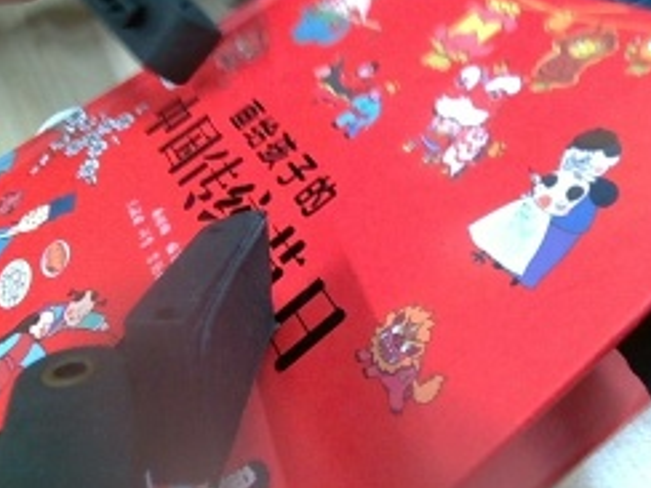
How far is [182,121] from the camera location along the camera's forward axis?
0.167m

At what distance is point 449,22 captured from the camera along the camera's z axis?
0.424 ft

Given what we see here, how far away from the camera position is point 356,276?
0.299 ft

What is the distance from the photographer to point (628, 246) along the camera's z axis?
7.2 cm

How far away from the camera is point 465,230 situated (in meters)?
0.086

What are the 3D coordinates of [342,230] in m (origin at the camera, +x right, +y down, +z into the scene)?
(0.003, -0.002, 0.098)

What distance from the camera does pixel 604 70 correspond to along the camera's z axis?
9.1 centimetres

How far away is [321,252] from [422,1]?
8.2 cm

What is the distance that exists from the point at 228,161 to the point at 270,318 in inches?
2.24

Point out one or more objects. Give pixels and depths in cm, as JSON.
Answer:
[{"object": "cover", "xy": [428, 102], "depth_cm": 11.0}]

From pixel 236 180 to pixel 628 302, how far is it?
8.6cm

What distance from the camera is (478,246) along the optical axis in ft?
0.274

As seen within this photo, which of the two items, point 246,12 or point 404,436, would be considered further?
point 246,12

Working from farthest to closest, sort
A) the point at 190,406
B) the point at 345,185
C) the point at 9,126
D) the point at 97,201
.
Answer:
the point at 9,126
the point at 97,201
the point at 345,185
the point at 190,406

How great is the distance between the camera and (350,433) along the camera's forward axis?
2.98 inches

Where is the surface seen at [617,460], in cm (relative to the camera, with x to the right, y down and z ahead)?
(7.0, 5.2, 13.3)

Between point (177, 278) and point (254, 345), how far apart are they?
1.5 centimetres

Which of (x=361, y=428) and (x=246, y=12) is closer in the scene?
(x=361, y=428)
